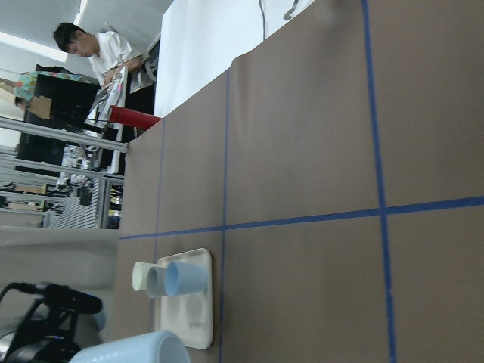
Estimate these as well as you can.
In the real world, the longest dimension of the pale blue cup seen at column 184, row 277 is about 9.8 centimeters.
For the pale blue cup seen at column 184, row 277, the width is 6.5 centimeters.
